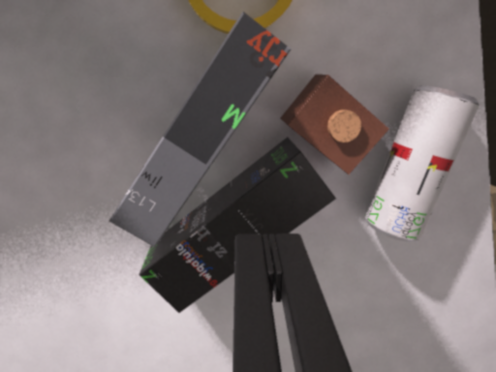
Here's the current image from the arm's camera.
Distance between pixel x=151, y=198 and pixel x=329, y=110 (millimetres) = 189
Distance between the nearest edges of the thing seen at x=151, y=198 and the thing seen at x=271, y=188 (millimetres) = 45
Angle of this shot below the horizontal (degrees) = 72
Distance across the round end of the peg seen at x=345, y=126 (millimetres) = 25
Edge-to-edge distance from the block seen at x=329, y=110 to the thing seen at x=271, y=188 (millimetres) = 9
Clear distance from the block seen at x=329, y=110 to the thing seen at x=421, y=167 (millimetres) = 19
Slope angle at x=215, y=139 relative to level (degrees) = 0
